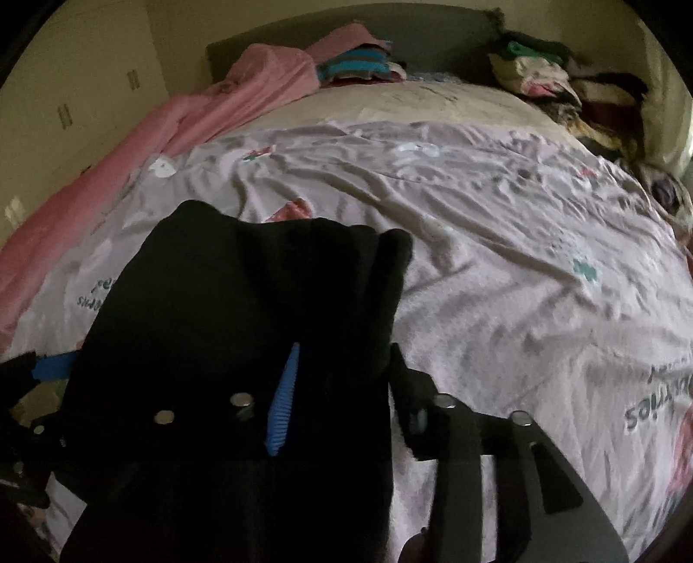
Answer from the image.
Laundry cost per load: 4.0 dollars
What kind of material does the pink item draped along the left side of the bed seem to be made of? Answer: Soft fabric
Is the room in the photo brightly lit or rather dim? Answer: Rather dim
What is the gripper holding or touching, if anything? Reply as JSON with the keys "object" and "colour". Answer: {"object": "cloth or garment", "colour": "black"}
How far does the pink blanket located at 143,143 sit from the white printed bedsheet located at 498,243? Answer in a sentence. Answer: That's roughly 33.9 in.
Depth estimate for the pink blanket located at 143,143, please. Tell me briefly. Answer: About 20.4 in.
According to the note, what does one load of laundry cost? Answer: 4.0 dollars
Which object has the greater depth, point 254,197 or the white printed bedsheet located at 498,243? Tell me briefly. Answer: Point 254,197, by depth.
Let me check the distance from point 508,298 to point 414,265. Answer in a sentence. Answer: I'd say 2.9 in.
